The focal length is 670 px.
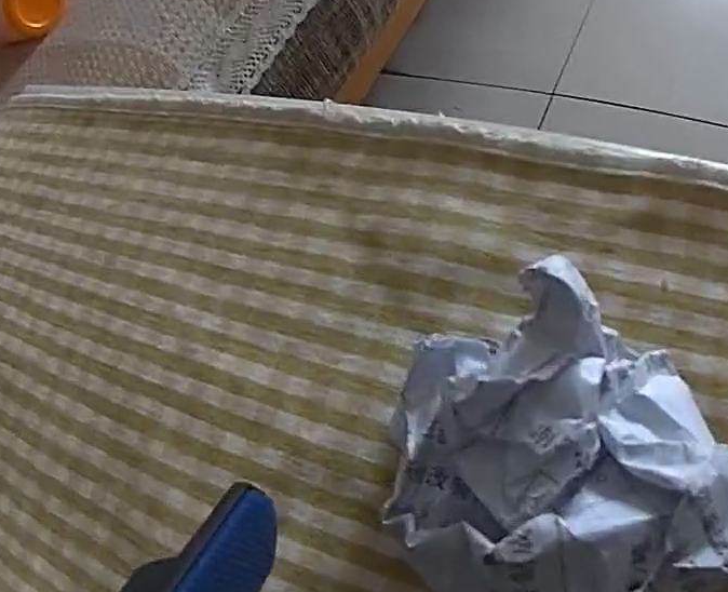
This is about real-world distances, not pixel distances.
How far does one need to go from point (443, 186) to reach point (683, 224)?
0.220ft

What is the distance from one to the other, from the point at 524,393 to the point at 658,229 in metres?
0.079

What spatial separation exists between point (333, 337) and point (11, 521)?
5.06 inches

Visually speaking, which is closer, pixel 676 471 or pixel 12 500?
pixel 676 471

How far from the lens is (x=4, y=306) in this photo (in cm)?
23.2

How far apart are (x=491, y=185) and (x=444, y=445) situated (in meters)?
0.092

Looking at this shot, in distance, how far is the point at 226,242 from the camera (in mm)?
204

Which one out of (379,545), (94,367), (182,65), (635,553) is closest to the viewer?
(635,553)

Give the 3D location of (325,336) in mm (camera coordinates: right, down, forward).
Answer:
(-10, 11, 177)

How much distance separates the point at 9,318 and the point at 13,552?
0.086 meters

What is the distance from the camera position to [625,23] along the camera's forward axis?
0.781 meters

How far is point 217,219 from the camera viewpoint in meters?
0.210

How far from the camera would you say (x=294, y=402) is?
17.1 centimetres

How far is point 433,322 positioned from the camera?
0.168 meters

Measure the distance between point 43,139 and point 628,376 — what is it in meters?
0.270

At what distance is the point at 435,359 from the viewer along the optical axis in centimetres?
11.9

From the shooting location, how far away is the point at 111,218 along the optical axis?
23.0cm

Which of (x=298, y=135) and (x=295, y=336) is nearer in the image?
(x=295, y=336)

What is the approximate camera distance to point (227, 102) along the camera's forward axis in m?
0.231

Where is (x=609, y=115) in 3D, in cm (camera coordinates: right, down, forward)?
(27.9, -21.5, 71.8)

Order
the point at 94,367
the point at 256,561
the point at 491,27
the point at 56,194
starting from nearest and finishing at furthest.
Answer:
the point at 256,561, the point at 94,367, the point at 56,194, the point at 491,27

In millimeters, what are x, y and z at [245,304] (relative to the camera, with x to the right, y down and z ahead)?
(-35, 2, 191)
